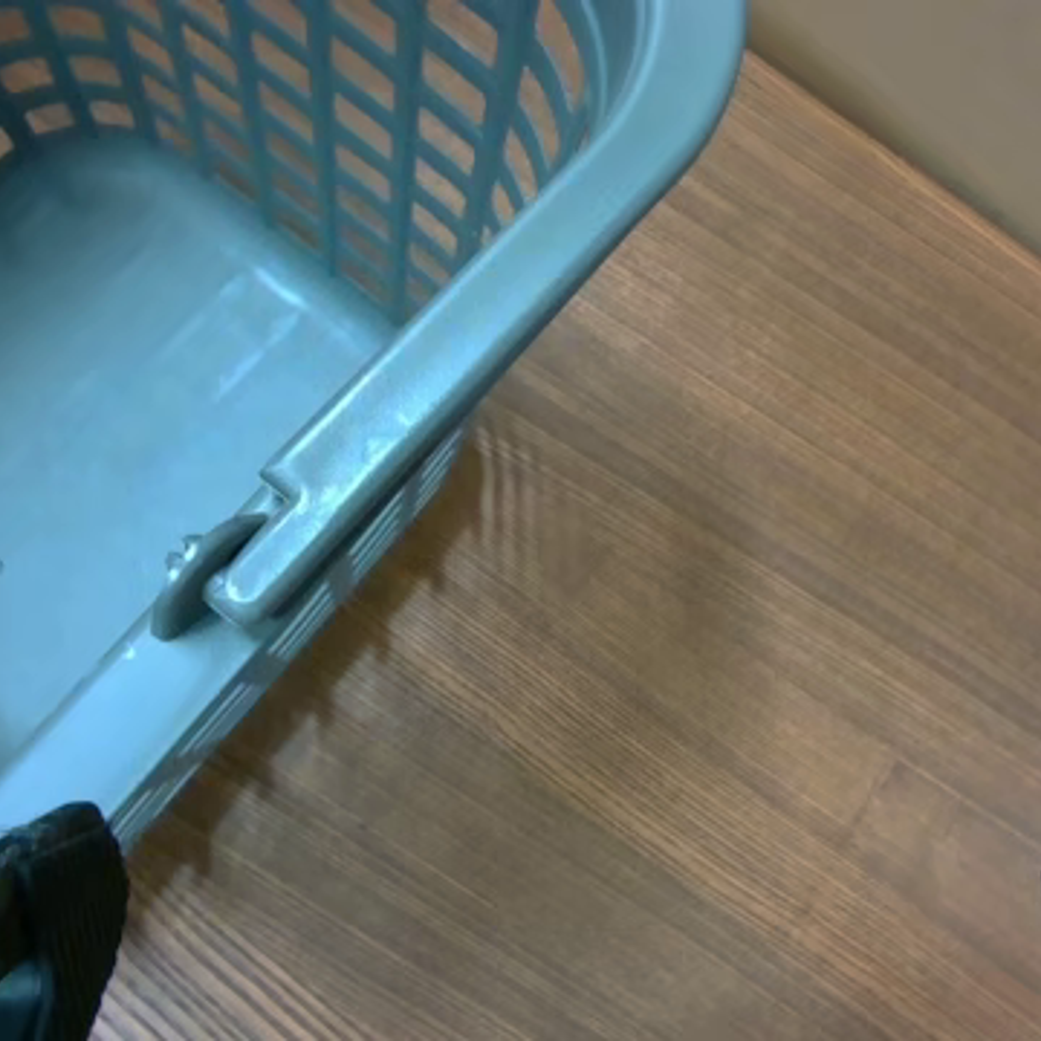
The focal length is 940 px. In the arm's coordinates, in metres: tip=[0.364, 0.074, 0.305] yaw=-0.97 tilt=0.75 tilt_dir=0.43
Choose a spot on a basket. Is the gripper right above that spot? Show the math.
Basket: at (122, 258)
Going straight down, the gripper lands at: (472, 804)
Error right in the picture: about -0.161 m
Error up in the picture: about 0.225 m
Picture right, in the arm's axes = (cos(yaw), sin(yaw)) = (cos(-0.97), sin(-0.97)) = (0.565, -0.825)
Picture up, in the arm's axes = (-sin(yaw), cos(yaw)) = (0.825, 0.565)
Move = error right * picture right + error up * picture up = -0.161 * (0.565, -0.825) + 0.225 * (0.825, 0.565) = (0.095, 0.260) m
Goal = tip + move = (0.364, 0.074) + (0.095, 0.260) = (0.459, 0.334) m
Distance to move = sqrt(0.095^2 + 0.260^2) = 0.277 m
Lined up (within 0.02 m)? 0.277 >= 0.02, so no
